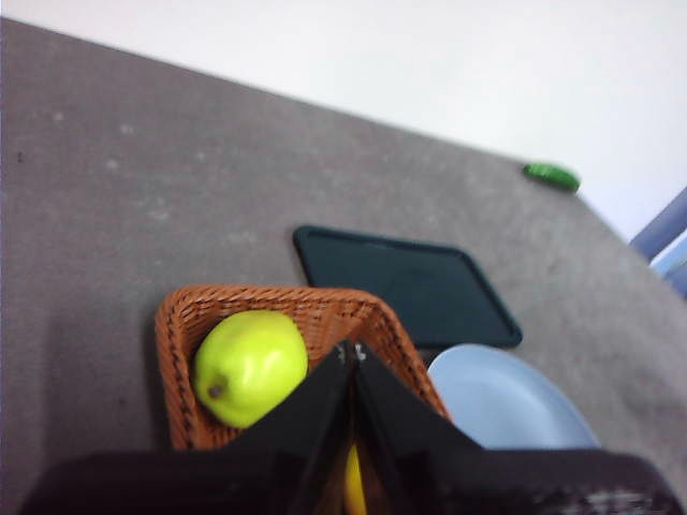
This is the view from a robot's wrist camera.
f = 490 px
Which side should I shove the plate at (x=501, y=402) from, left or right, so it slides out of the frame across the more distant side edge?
Right.
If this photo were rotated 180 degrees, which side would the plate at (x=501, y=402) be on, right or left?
Left.
